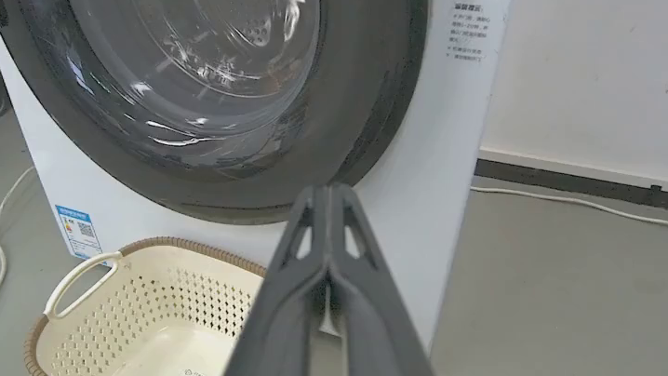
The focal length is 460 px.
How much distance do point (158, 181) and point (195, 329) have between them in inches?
10.52

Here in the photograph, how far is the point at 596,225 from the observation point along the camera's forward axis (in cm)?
92.4

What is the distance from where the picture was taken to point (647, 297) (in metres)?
0.775

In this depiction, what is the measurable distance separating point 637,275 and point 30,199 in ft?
3.963

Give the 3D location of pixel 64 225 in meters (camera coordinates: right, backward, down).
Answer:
(-0.441, -0.724, 0.062)

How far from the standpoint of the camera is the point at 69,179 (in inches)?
25.80

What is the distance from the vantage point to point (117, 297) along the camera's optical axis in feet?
2.027

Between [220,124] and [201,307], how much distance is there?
0.296m

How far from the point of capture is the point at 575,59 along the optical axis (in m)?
0.862

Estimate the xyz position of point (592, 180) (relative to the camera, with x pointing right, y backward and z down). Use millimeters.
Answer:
(543, -973, -17)

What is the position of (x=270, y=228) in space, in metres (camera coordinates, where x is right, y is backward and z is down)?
(-0.083, -0.583, 0.051)

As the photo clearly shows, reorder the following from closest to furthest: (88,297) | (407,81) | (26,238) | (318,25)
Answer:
(407,81)
(318,25)
(88,297)
(26,238)

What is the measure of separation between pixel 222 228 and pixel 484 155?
643mm

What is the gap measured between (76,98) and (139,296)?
0.292 m

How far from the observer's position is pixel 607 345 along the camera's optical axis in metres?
0.698

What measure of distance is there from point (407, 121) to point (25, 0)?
0.438 meters

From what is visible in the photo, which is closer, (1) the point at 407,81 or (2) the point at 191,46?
(1) the point at 407,81

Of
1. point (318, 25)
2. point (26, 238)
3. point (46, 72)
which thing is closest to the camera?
point (318, 25)

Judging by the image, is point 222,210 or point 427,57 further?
point 222,210

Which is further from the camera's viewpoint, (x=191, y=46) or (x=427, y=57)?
(x=191, y=46)

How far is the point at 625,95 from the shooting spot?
0.869 m

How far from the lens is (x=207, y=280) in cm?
64.4

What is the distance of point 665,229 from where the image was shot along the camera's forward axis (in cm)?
91.8
